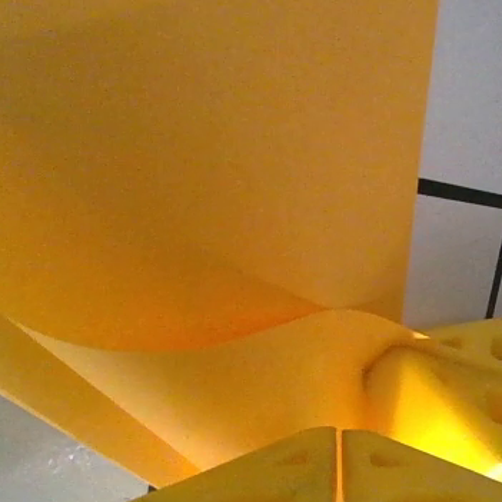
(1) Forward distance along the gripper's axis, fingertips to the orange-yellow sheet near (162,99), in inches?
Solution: 1.1 inches from the fingertips.
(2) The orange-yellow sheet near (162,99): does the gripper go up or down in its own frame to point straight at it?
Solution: Go up.
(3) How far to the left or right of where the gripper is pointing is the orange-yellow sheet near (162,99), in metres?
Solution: 0.030 metres to the left or so.
